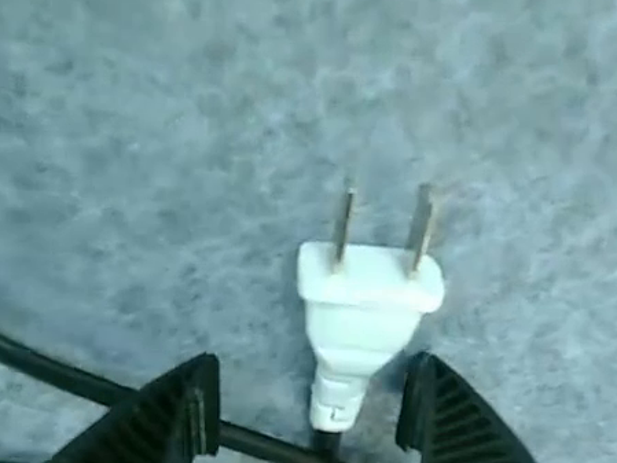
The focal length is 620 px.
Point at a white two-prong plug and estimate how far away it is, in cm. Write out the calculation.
Pixel: (367, 296)
Edges: (306, 313), (441, 300)
Apparent span = sqrt((441 - 306)^2 + (313 - 300)^2) = 136 px
Physical span: about 2.3 cm
Distance from the camera = focal length * physical span / apparent span = 620 * 2.3 / 136 = 10.5 cm
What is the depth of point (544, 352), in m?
0.125
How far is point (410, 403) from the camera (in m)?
0.116
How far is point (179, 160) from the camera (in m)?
0.104
